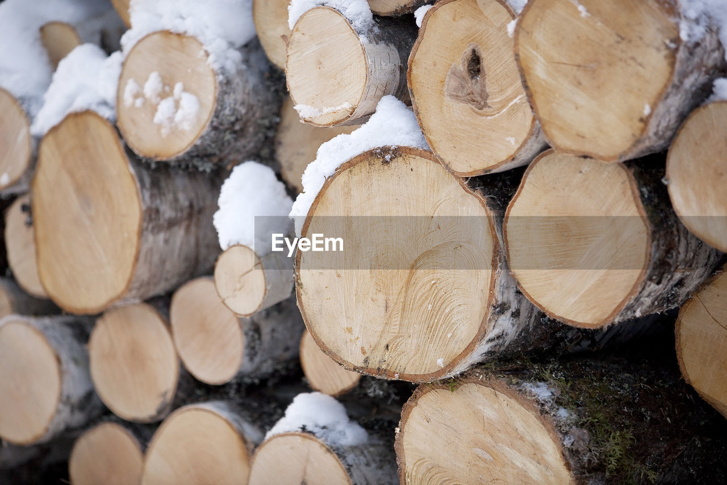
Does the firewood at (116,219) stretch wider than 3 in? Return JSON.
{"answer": true}
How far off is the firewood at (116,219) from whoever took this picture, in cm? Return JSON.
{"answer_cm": 79.7}
